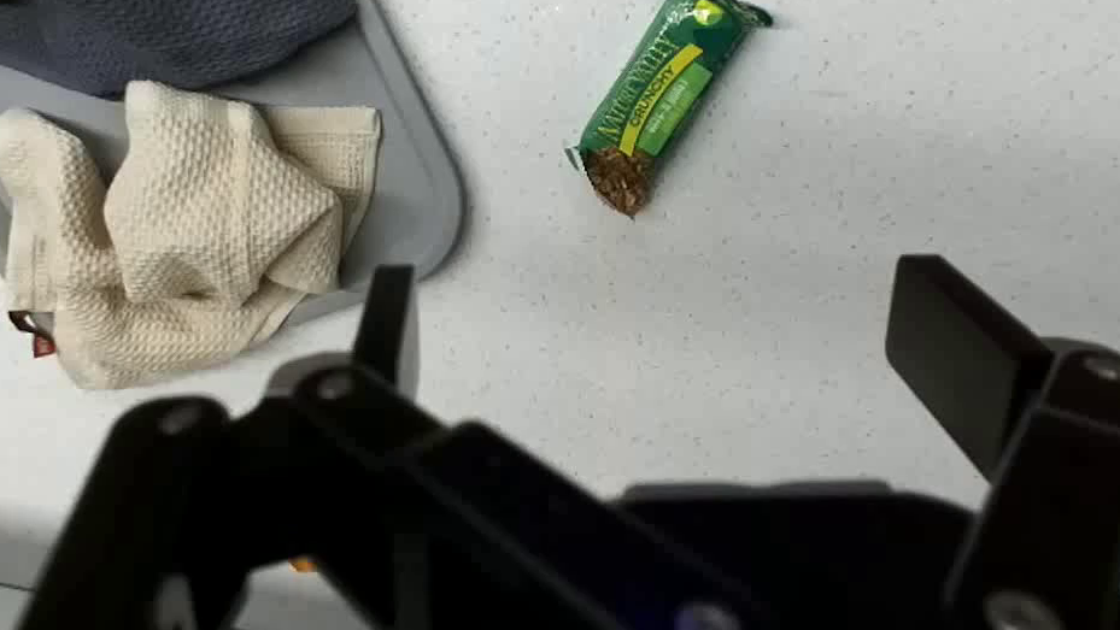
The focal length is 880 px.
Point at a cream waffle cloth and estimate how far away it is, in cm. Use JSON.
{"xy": [173, 261], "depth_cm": 46.4}
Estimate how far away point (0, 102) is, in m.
0.53
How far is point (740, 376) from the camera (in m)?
0.52
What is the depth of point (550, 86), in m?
0.48
